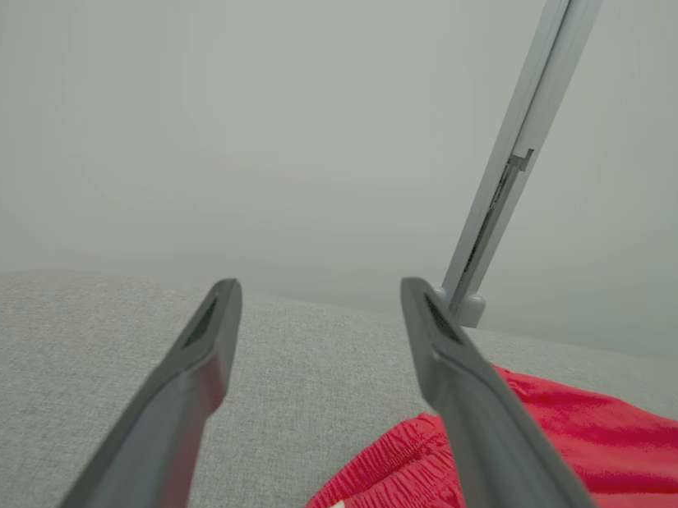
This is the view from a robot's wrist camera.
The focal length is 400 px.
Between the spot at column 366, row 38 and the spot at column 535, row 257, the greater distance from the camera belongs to the spot at column 535, row 257.
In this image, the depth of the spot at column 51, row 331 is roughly 11 in.
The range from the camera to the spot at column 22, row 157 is 25 in.
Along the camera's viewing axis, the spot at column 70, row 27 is 21 in out.
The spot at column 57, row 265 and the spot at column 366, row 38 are 26 in apart.
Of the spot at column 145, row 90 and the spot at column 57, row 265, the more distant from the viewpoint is the spot at column 57, row 265.
